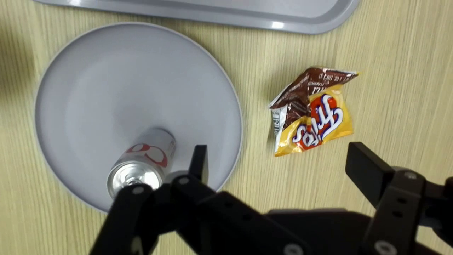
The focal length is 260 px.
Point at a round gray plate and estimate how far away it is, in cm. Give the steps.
Pixel: (88, 77)
Edge pixels: (36, 132), (236, 93)
Apparent size = sqrt((236 - 36)**2 + (132 - 93)**2) = 204 px
Real size ~ 26.0 cm
Depth = focal length * real size / apparent size = 260 * 26.0 / 204 = 33.1 cm
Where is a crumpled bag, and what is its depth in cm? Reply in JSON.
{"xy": [322, 120], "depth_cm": 33.9}
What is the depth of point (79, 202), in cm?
37.4
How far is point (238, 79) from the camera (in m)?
0.340
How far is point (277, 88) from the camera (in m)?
0.347
